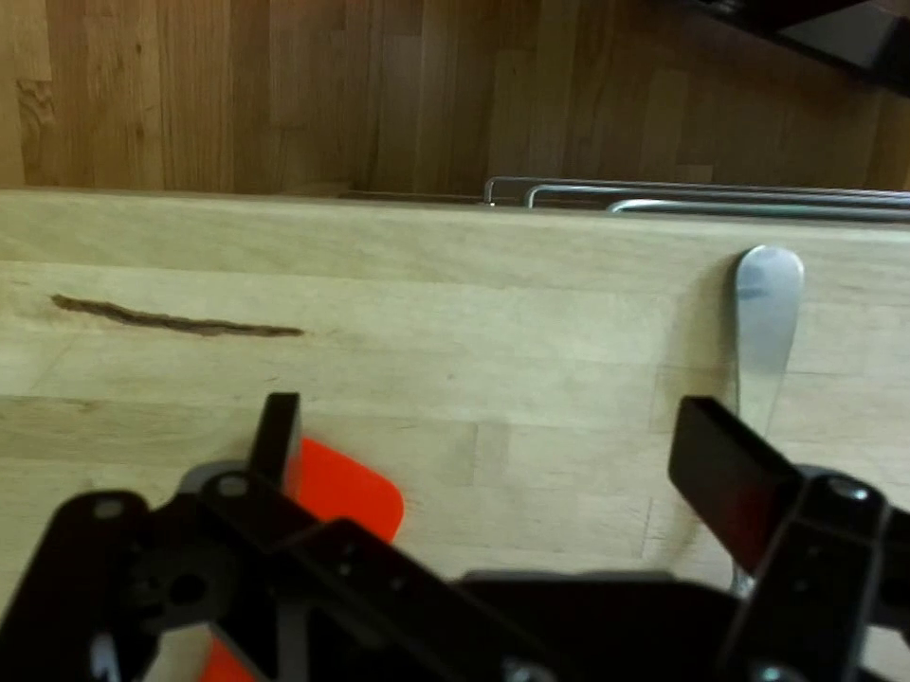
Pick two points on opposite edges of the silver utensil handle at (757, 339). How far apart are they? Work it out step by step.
True size ~ 1.7 cm
Edges: (736, 339), (792, 341)
Size in pixels = sqrt((792 - 736)**2 + (341 - 339)**2) = 56 px
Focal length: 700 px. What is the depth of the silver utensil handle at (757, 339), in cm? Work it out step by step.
Depth = focal length * true size / size in pixels = 700 * 1.7 / 56 = 21.2 cm
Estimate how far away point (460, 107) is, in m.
1.061
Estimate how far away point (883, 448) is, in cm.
22.6
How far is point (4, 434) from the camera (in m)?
0.241
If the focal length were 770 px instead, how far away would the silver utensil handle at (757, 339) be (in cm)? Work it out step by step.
Depth = focal length * true size / size in pixels = 770 * 1.7 / 56 = 23.4 cm
